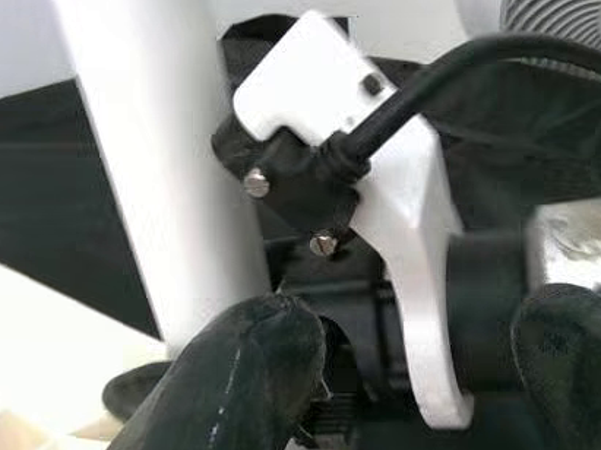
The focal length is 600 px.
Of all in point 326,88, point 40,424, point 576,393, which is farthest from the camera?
point 40,424

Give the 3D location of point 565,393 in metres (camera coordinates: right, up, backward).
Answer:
(0.037, -0.024, -0.079)

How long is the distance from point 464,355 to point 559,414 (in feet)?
0.24

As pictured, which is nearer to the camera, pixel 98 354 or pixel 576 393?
pixel 576 393

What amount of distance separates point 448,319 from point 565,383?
0.07m

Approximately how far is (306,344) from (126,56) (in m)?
0.10

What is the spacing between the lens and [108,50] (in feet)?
0.52

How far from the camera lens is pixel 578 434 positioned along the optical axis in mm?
74

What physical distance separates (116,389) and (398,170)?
118 mm

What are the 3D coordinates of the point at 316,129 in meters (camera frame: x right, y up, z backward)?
(0.004, 0.022, -0.140)

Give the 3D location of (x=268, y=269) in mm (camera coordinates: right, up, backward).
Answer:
(-10, -15, -193)

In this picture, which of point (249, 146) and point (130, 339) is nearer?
point (249, 146)

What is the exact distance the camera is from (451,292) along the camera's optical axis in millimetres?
155

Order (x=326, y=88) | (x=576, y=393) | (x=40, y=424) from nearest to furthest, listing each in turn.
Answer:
1. (x=576, y=393)
2. (x=326, y=88)
3. (x=40, y=424)

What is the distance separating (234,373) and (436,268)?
0.09 metres

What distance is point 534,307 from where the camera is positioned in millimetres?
89

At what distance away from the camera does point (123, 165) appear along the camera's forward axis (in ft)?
0.57

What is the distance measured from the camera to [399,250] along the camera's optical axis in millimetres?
147

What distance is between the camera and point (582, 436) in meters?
0.07

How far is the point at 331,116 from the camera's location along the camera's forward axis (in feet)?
0.46

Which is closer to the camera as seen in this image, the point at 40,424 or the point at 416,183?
the point at 416,183

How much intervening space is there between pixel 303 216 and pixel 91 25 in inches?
2.84

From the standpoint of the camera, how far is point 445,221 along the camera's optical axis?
6.32 inches
